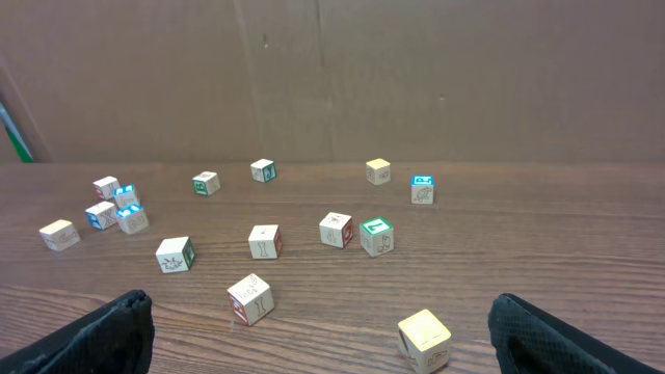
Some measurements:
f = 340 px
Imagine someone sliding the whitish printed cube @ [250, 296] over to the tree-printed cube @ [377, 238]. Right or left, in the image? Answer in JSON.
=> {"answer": "right"}
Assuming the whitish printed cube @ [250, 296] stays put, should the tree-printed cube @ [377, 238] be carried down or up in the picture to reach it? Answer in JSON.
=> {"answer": "down"}
